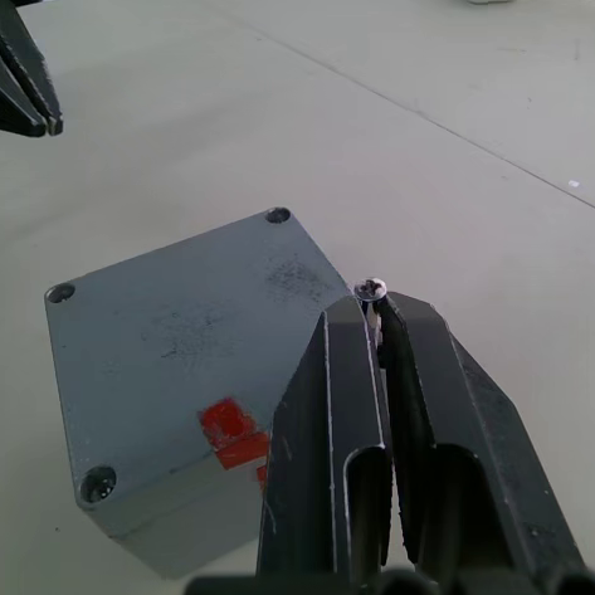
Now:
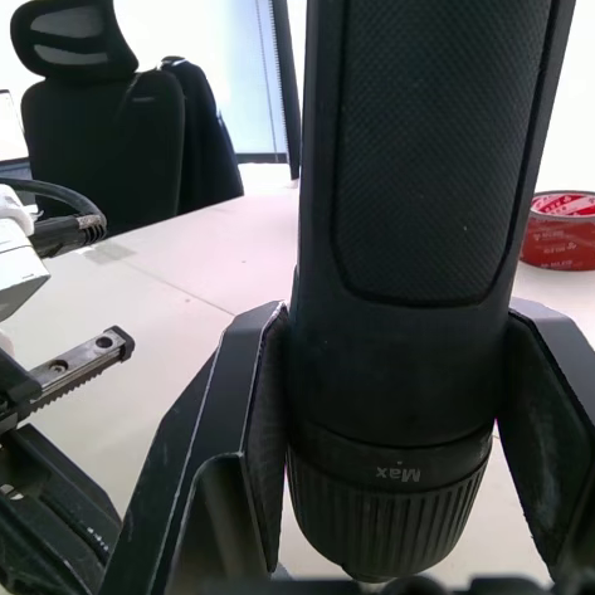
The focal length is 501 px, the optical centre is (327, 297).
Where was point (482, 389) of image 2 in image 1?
on the gripper
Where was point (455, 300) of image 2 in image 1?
out of view
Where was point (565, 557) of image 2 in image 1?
on the gripper
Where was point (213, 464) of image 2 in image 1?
on the gripper
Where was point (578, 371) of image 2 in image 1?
on the gripper
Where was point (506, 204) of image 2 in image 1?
out of view
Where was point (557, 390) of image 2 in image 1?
on the gripper
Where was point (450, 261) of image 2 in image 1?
out of view
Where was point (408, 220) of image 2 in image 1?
out of view
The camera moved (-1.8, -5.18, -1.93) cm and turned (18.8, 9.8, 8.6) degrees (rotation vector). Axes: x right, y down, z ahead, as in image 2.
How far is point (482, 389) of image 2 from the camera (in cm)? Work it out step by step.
In image 1: it moves with the camera, so can't triangulate
Depth by eye ≈ 7.9 cm
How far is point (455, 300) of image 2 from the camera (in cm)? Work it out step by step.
In image 1: out of view, so can't triangulate
Depth by eye ≈ 7.0 cm
